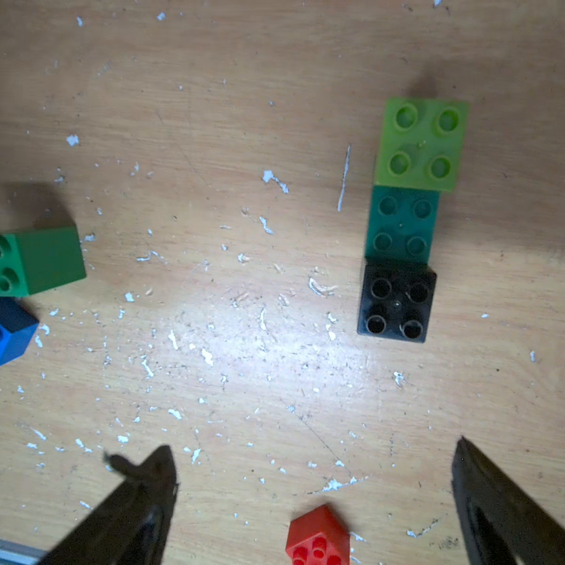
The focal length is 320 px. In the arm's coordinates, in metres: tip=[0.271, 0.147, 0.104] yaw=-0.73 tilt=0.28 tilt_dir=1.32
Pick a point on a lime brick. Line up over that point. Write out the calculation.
Lime brick: pixel (23, 263)
Where the gripper would land: (329, 334)
Offset right in the picture ≈ -0.161 m
Offset up in the picture ≈ 0.041 m
Picture right, in the arm's axes = (cos(yaw), sin(yaw)) = (cos(-0.73), sin(-0.73)) = (0.745, -0.667)
Picture up, in the arm's axes = (-sin(yaw), cos(yaw)) = (0.667, 0.745)
Move = offset right * picture right + offset up * picture up = -0.161 * (0.745, -0.667) + 0.041 * (0.667, 0.745) = (-0.093, 0.138) m
New position = tip + move = (0.271, 0.147) + (-0.093, 0.138) = (0.178, 0.285) m
Length of the move = sqrt((-0.093)^2 + 0.138^2) = 0.166 m
Lined up before the move (within 0.02 m)? 0.166 >= 0.02, so no
